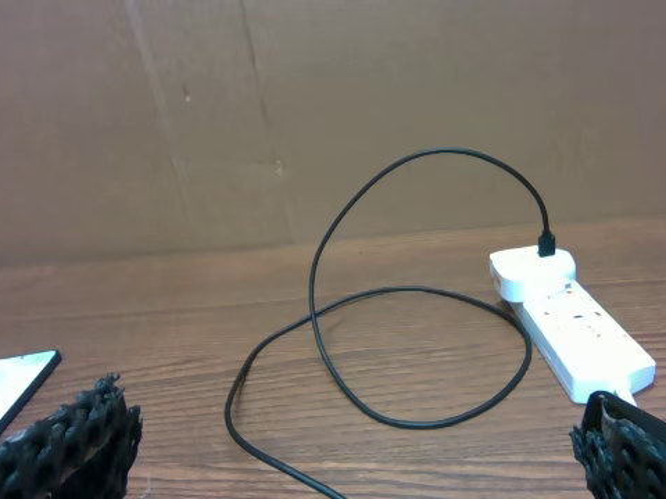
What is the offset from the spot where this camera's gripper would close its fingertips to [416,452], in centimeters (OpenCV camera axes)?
(5.1, 10.4, 20.7)

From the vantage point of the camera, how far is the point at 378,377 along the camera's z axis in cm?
37.5

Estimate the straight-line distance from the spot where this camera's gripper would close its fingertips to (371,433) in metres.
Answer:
0.250

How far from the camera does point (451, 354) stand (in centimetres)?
38.4

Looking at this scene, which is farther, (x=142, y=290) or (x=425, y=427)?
(x=142, y=290)

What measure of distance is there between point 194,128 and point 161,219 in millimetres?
154

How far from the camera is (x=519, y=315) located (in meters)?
0.397

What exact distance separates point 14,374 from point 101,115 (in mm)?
347

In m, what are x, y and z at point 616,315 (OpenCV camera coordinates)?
(0.259, 0.060, 0.391)

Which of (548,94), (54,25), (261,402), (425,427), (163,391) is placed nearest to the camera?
(425,427)

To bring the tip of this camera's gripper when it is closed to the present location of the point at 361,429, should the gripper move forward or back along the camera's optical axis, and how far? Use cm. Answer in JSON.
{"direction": "forward", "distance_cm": 23.3}

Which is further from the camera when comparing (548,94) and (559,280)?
(548,94)

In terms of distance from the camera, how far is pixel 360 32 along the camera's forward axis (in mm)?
526

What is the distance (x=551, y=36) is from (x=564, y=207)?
8.40 inches

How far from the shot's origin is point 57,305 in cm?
60.1

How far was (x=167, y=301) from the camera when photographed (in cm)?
56.3

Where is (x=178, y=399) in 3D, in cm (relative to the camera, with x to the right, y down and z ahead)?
(-13.1, 12.8, 39.3)

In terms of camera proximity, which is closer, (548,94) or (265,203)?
(548,94)

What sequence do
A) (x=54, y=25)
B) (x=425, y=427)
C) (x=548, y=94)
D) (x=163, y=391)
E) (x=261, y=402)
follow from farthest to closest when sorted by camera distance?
(x=54, y=25)
(x=548, y=94)
(x=163, y=391)
(x=261, y=402)
(x=425, y=427)

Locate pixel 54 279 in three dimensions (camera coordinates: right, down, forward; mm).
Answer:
(-406, 44, 687)

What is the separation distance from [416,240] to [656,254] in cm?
27.9

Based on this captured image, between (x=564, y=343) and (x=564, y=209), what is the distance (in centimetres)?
30.3

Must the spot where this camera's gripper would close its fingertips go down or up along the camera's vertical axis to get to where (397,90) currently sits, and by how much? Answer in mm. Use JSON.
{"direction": "up", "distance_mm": 230}

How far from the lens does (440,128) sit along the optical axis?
1.834ft

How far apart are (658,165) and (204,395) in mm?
586

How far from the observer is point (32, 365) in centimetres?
46.2

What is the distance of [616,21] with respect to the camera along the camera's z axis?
0.476 meters
